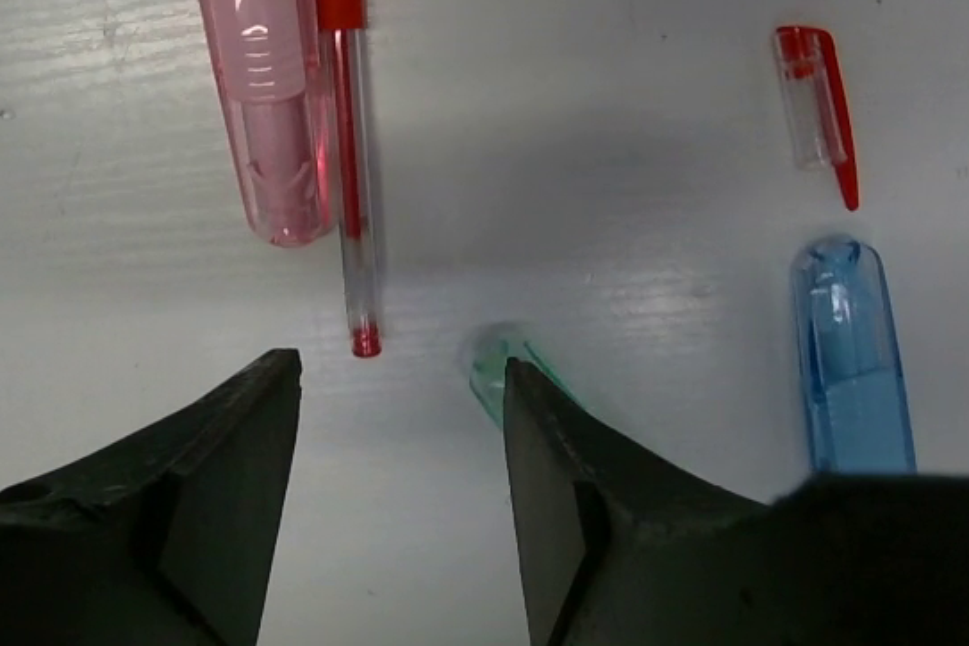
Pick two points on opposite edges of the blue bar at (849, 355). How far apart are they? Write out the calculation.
Physical span ≈ 2.5 cm
Opposite edges: (800, 361), (897, 350)
Span in pixels = √((897 - 800)² + (361 - 350)²) = 98 px
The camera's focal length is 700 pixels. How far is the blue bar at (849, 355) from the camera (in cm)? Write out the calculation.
Depth = focal length × physical span / span in pixels = 700 × 2.5 / 98 = 17.9 cm
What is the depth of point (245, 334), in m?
0.195
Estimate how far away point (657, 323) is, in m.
0.194
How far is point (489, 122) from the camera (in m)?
0.175
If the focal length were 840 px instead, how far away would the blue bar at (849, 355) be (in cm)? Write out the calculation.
Depth = focal length × physical span / span in pixels = 840 × 2.5 / 98 = 21.4 cm
